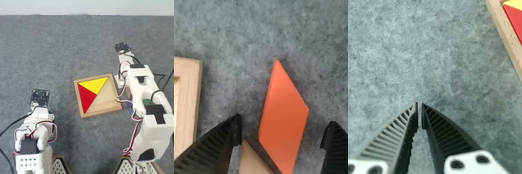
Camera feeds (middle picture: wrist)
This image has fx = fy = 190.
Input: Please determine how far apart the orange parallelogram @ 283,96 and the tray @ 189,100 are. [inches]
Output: 2.0 inches
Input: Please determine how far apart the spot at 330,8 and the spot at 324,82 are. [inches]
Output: 1.6 inches
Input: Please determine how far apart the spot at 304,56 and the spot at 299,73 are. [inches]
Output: 0.4 inches
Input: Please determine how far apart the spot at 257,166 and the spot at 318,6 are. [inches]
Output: 3.8 inches
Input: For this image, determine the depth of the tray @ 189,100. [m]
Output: 0.100 meters
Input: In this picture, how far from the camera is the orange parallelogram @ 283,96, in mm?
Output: 104 millimeters
